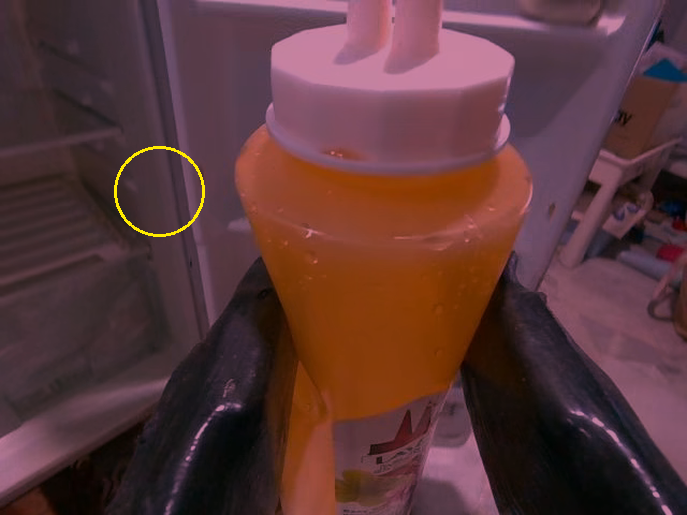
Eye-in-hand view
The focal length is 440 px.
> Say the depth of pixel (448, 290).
Approx. 6.2 centimetres
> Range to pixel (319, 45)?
Approx. 6.6 centimetres
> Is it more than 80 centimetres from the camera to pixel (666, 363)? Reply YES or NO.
YES
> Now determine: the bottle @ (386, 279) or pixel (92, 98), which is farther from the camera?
Pixel (92, 98)
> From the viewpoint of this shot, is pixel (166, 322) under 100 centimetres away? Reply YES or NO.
YES
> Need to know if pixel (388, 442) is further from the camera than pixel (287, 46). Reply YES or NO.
YES
